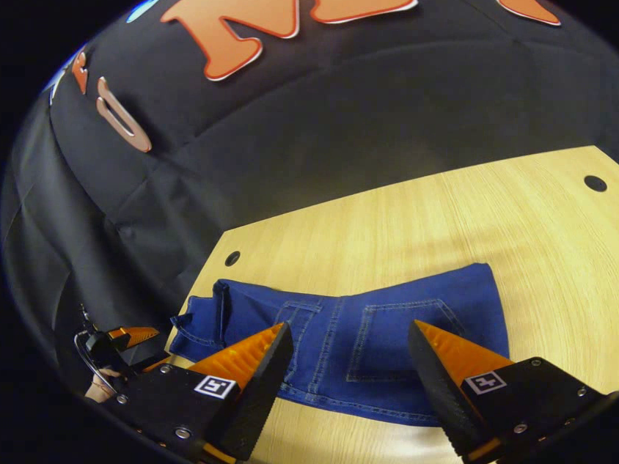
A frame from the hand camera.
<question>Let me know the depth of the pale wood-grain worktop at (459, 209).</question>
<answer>328 millimeters.</answer>
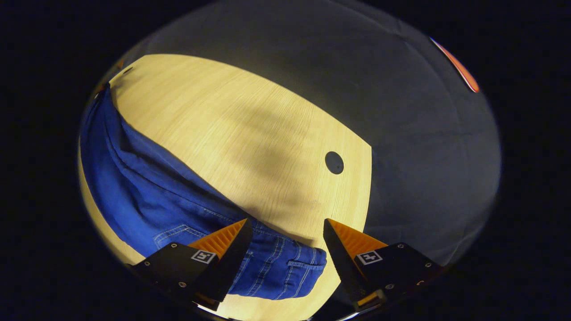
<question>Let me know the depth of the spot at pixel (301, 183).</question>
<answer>252 millimeters.</answer>
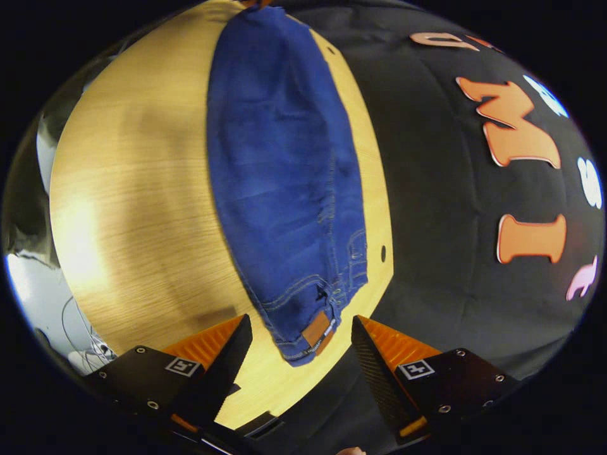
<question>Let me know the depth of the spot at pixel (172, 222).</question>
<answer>123 millimeters.</answer>
